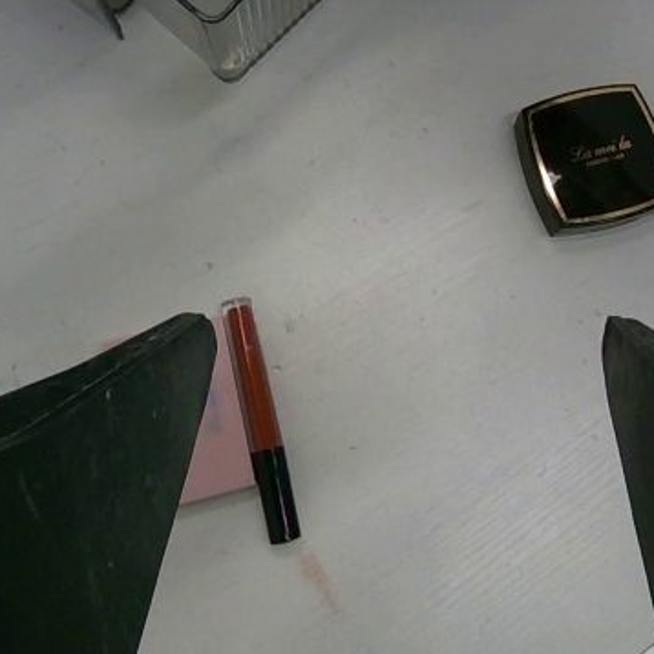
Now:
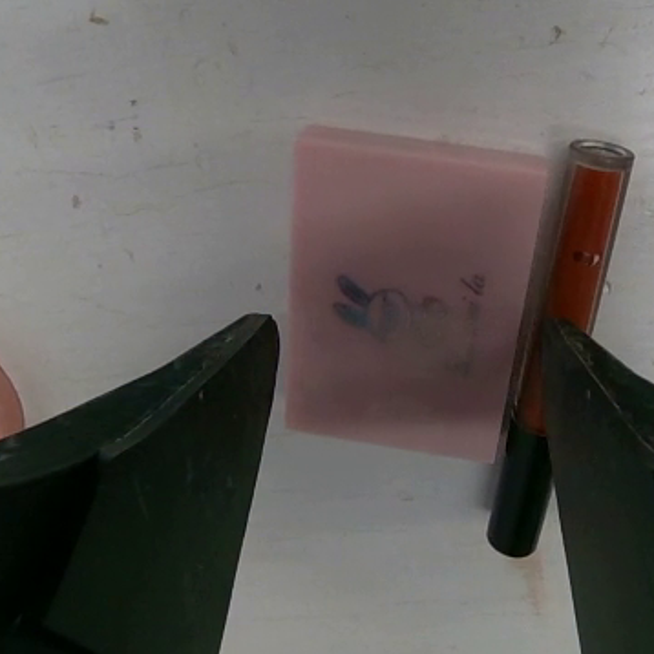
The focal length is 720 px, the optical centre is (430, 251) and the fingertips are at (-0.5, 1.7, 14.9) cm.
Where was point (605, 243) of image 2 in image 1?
[254, 339]
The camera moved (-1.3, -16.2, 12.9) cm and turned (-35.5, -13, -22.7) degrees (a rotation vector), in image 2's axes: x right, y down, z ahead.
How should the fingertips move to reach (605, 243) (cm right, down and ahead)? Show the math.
Match in image 1: (254, 339)
Lens distortion: small
With the camera's turn undone = (254, 339) rotated by (35.5, 13, 22.7) degrees = (484, -179)
Shift in y = -179 - 243 = -422 px
Pixels from centre = -179 - 251 = -430 px
Depth = (focal length · move down - pixels from centre · move ahead) / shift = (720 · (-16.2) - (-430) · 12.9) / (-422) = (-11664 - (-5547)) / (-422) = -6117 / (-422) = 14.5 cm
Right of the camera = (x - centre x) · depth / focal length = (605 - 430) · 14.5 / 720 = 3.5 cm
Down from the camera = (y - centre y) · depth / focal length = (243 - 251) · 14.5 / 720 = -0.2 cm
Offset = (right, down, depth) - fingertips = (3.5, -0.2, 14.5) - (-0.5, 1.7, 14.9) = (4.0, -1.9, -0.4) cm
Between the fingers? maybe
